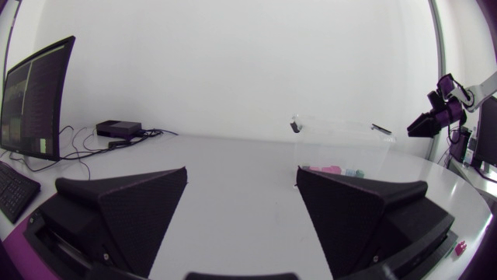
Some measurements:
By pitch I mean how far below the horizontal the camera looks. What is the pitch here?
18 deg
